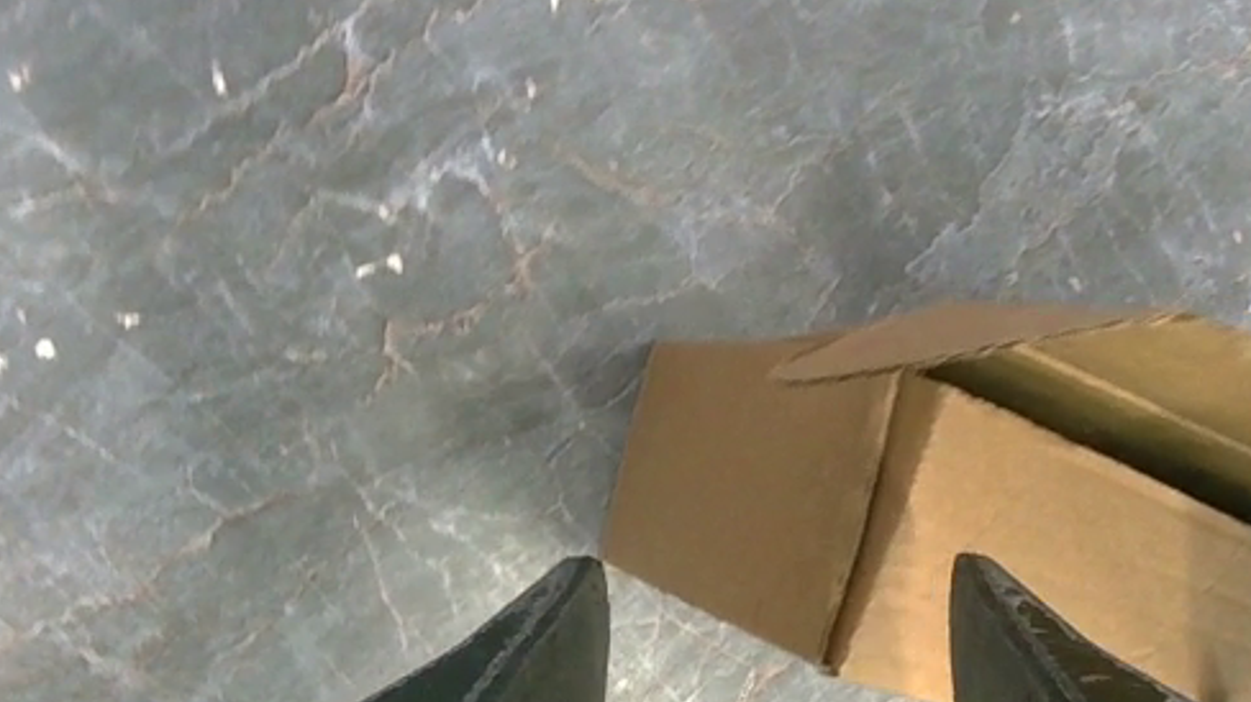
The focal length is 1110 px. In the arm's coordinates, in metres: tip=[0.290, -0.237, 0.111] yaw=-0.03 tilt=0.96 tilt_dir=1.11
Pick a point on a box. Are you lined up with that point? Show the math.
Box: at (1129, 477)
Where the gripper would land if lowered straight down: (536, 512)
Offset right in the image: about 0.073 m
Offset up in the image: about 0.010 m
Image right, in the arm's axes = (cos(yaw), sin(yaw)) = (cos(-0.03), sin(-0.03)) = (1.000, -0.030)
Image up, in the arm's axes = (-sin(yaw), cos(yaw)) = (0.030, 1.000)
Move = offset right * image right + offset up * image up = 0.073 * (1.000, -0.030) + 0.010 * (0.030, 1.000) = (0.073, 0.008) m
Target = tip + move = (0.290, -0.237) + (0.073, 0.008) = (0.363, -0.229) m
Distance to move = sqrt(0.073^2 + 0.008^2) = 0.073 m
Lined up (within 0.02 m)? 0.073 >= 0.02, so no
